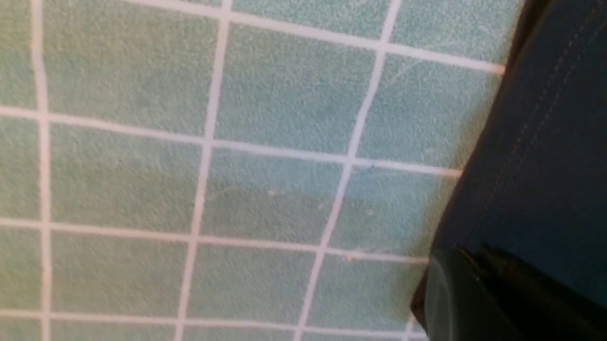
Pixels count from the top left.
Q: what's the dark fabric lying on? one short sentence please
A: the dark fabric is lying on a checked cloth.
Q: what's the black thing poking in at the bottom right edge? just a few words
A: part of the gripper
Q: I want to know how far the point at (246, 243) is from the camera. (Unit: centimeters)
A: 16.0 cm
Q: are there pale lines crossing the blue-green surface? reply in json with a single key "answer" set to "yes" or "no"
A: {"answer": "yes"}
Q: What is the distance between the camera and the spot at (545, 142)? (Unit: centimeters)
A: 15.6 cm
